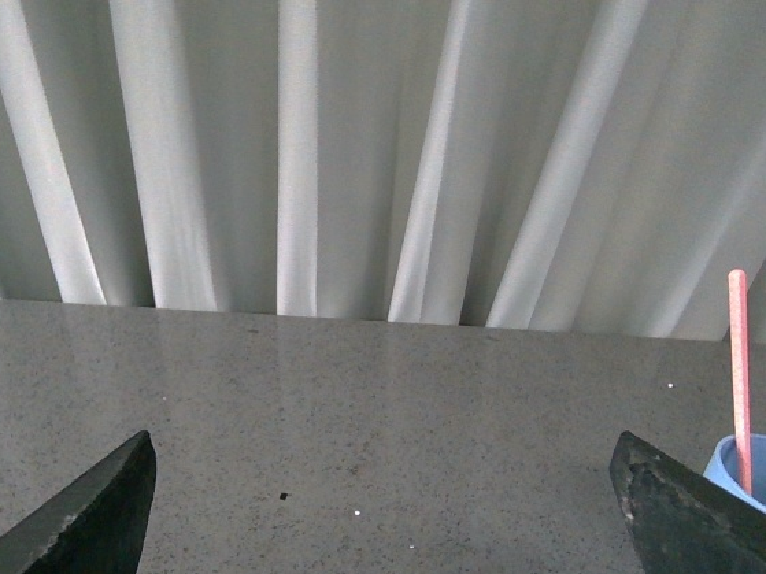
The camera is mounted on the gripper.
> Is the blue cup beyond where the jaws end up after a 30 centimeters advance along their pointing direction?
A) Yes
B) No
B)
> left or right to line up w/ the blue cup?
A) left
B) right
B)
